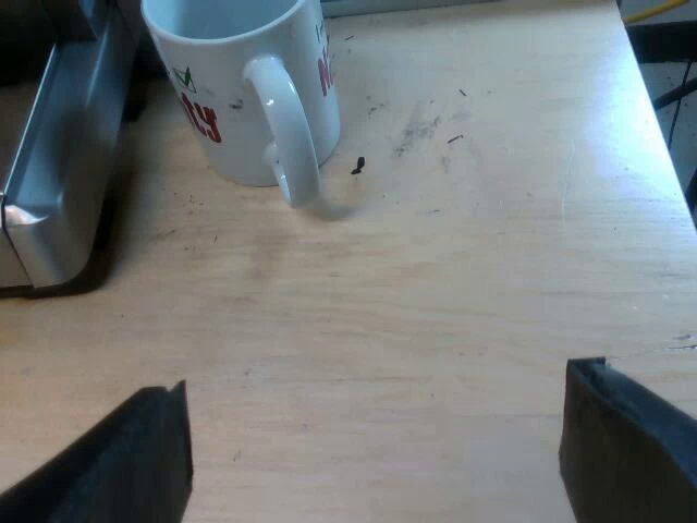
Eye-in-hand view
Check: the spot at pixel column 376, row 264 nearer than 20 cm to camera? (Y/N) N
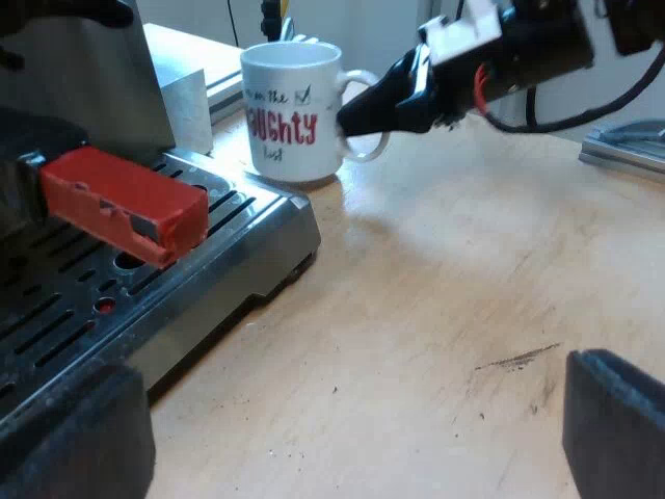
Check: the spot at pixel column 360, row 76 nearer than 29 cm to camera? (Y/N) N
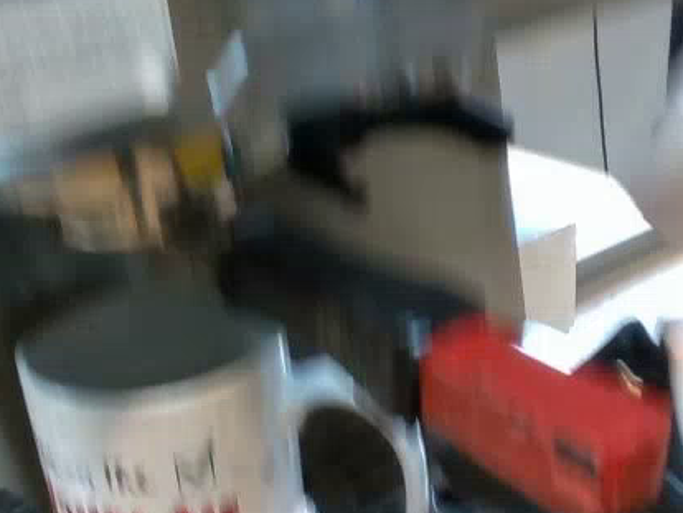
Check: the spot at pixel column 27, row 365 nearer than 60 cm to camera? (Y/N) Y
